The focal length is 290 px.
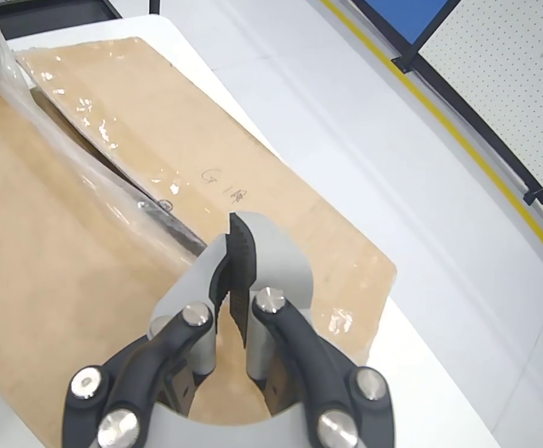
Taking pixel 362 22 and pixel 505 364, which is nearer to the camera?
pixel 505 364

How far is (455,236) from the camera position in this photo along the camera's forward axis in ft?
4.592

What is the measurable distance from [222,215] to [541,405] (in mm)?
1755

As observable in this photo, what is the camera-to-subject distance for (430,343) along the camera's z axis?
112.1 centimetres

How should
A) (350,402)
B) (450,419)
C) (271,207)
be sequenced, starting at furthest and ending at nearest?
(450,419), (271,207), (350,402)

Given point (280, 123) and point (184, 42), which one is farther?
point (280, 123)

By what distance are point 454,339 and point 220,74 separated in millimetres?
1439

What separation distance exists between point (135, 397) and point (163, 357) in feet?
0.037

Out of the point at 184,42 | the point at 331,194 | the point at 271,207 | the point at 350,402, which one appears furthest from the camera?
the point at 331,194

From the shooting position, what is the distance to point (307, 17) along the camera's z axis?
1696mm

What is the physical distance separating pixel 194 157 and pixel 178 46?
398mm

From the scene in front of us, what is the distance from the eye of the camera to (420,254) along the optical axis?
127.0cm

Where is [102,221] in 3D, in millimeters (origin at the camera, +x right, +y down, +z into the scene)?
(-109, 1, 177)

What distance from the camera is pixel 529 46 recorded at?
4.778ft

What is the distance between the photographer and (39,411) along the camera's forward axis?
135 millimetres

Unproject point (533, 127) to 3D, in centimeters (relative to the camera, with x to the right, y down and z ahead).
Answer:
(138.3, -50.1, 160.5)

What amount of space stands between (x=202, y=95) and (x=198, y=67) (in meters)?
0.294

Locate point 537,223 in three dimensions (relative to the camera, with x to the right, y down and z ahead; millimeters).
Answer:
(1480, 6, 1714)

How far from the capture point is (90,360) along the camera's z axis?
15.0cm

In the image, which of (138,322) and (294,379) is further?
(138,322)

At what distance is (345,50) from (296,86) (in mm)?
526

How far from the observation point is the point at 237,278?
0.332 ft

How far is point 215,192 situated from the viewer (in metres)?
0.213
